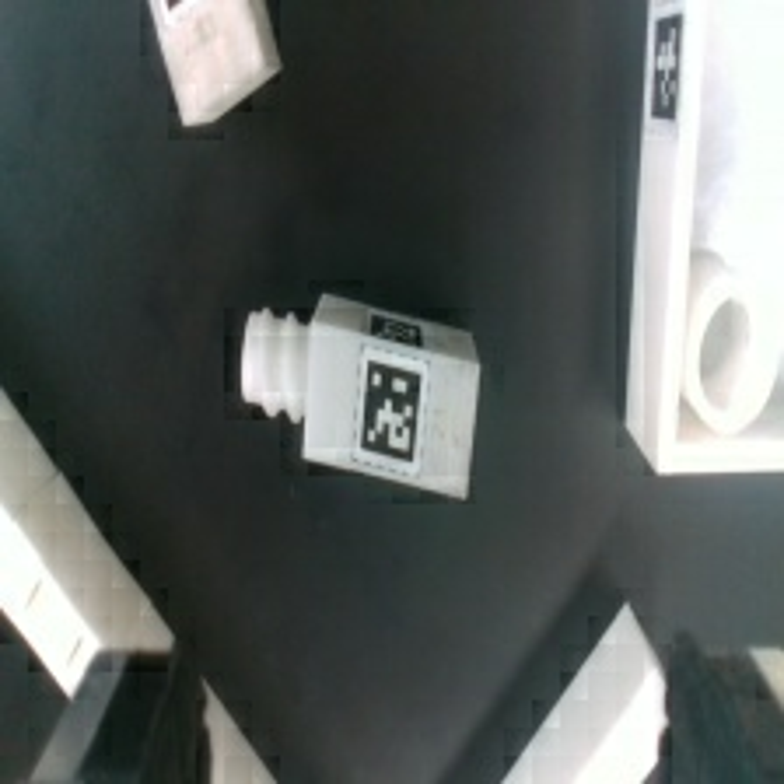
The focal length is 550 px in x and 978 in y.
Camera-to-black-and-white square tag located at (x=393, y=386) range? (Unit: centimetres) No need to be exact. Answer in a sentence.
Measured from the camera, the black-and-white square tag located at (x=393, y=386) is 20 centimeters away.
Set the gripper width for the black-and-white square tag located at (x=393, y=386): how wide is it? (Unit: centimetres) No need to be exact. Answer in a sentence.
The black-and-white square tag located at (x=393, y=386) has a width of 2 centimeters.
